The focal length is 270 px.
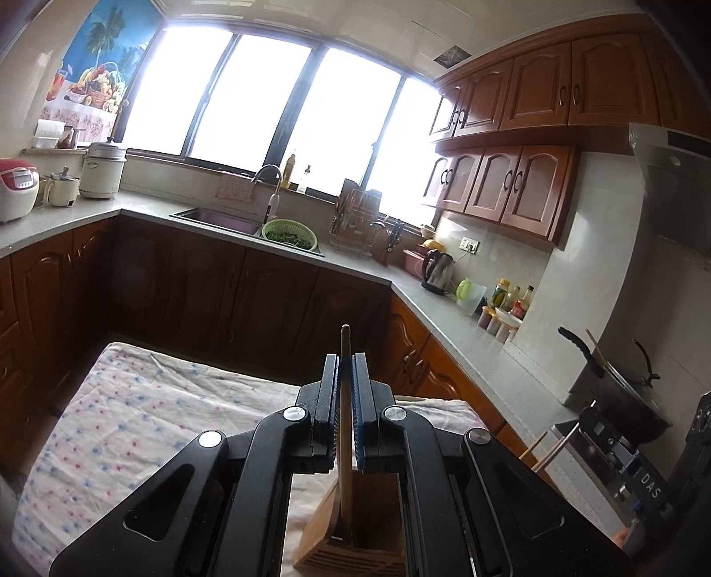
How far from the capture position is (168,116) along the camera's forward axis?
1402 mm

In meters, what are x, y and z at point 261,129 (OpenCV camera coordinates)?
(-0.561, -1.126, 1.617)

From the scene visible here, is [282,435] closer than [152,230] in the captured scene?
Yes

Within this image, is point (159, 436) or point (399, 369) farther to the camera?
point (399, 369)

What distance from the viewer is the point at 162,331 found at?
122.7cm

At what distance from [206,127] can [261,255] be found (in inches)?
48.11

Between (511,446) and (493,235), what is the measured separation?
1282 mm

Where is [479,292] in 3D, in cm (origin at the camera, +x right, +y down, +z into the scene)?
(68.0, 0.7, 123.9)

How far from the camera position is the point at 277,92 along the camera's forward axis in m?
1.528

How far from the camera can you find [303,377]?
1.464m

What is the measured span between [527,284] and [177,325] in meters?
1.765

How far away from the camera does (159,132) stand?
143.1 centimetres

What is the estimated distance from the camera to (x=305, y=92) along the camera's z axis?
1555mm

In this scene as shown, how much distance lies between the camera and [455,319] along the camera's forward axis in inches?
43.05

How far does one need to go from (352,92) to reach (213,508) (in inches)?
85.88

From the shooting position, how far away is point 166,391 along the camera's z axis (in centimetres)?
33.8

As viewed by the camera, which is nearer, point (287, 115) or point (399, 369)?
point (399, 369)
